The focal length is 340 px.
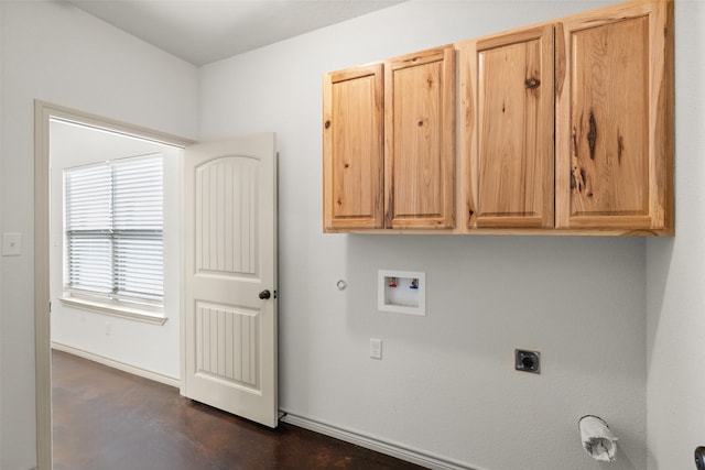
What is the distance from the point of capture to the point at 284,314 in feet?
8.22

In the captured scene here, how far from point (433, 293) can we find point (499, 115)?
103 centimetres

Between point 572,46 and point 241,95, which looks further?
point 241,95

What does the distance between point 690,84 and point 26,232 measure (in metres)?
3.04

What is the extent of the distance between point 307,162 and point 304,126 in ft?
0.86

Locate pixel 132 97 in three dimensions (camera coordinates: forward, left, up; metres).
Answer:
(2.40, 1.56, 0.98)

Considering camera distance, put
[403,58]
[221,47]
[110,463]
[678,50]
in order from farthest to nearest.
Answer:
[221,47] → [110,463] → [403,58] → [678,50]

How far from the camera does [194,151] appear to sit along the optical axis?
9.06 feet

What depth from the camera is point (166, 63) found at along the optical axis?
2.63 m

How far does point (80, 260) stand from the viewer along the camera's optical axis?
13.0 feet

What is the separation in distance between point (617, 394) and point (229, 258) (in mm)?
2485

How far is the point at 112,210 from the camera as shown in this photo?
11.8 feet

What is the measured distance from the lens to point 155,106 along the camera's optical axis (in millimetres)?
2551

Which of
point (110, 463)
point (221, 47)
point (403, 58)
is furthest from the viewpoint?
point (221, 47)

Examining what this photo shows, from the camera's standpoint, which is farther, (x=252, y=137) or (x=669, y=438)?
(x=252, y=137)

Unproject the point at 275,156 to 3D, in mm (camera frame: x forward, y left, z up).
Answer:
(2414, 547, 559)

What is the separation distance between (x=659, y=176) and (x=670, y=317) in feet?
1.70

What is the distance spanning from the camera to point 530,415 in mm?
1758

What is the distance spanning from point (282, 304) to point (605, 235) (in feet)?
6.53

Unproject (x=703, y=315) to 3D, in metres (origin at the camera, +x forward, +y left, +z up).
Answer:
(0.98, -1.01, -0.23)

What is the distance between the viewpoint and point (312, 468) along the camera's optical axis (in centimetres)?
201

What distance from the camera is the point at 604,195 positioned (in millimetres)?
1303

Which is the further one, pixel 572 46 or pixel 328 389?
pixel 328 389
